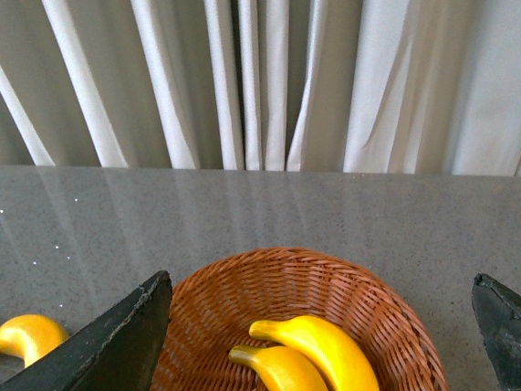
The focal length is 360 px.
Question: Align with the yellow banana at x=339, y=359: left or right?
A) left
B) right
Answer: B)

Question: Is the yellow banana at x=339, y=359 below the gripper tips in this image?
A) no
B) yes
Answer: B)

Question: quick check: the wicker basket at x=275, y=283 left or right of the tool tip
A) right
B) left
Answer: B)

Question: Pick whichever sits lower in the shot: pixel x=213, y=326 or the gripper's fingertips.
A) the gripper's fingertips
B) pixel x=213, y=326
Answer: B)

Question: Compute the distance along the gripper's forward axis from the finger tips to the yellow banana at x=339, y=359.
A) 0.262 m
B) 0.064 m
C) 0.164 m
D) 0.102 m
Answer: D)

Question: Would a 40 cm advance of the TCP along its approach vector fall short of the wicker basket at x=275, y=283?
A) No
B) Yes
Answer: A)

